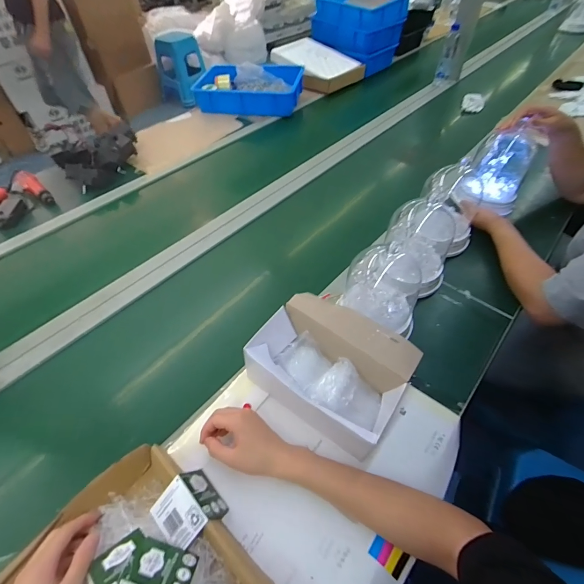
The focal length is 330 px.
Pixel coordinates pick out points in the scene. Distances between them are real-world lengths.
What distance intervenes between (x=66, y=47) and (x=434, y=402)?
2.84m

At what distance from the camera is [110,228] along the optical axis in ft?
3.52

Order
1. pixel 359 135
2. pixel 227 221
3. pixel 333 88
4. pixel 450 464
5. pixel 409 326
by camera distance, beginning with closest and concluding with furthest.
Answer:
pixel 450 464, pixel 409 326, pixel 227 221, pixel 359 135, pixel 333 88

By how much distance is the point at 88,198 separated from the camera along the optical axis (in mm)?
1014

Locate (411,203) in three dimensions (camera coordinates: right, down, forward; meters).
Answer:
(0.238, -0.176, 0.654)

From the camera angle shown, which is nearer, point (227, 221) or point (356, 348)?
point (356, 348)

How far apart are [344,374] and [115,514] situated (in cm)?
37.2

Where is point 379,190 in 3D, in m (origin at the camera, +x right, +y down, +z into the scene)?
(0.395, -0.461, 1.488)

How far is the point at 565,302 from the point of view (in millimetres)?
626

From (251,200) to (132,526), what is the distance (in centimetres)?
79.0

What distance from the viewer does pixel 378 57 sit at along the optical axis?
60.81 inches

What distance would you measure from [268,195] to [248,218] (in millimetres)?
123

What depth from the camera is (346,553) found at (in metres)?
0.43

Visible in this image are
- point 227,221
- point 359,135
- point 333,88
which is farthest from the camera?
point 333,88

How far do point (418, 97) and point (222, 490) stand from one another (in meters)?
1.57

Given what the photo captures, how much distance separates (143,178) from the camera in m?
1.07

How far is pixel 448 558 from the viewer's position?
0.38 meters

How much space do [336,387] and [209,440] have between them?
0.21 meters

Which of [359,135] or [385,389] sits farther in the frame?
[359,135]

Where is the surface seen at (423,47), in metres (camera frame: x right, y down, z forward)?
(0.747, -1.392, 1.871)

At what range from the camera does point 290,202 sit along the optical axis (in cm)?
95.0

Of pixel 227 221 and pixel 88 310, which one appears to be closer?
pixel 88 310

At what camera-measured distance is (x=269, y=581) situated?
15.97 inches
